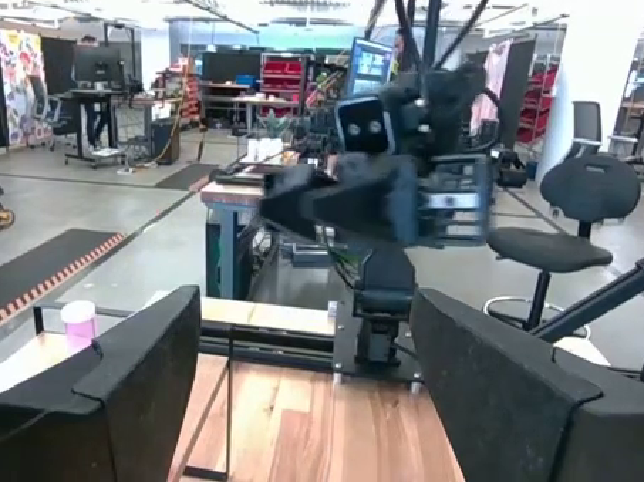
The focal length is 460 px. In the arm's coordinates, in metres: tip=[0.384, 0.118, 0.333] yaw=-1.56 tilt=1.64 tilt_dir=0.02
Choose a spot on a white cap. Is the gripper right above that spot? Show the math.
White cap: pixel (78, 312)
Where the gripper would land: below the image
Error right in the image ≈ -0.174 m
Error up in the image ≈ 0.256 m
Image right, in the arm's axes = (cos(yaw), sin(yaw)) = (cos(-1.56), sin(-1.56)) = (0.011, -1.000)
Image up, in the arm's axes = (-sin(yaw), cos(yaw)) = (1.000, 0.011)
Move = error right * image right + error up * image up = -0.174 * (0.011, -1.000) + 0.256 * (1.000, 0.011) = (0.254, 0.177) m
New position = tip + move = (0.384, 0.118) + (0.254, 0.177) = (0.638, 0.295) m
Length of the move = sqrt(0.254^2 + 0.177^2) = 0.310 m
Lined up (within 0.02 m)? 0.310 >= 0.02, so no
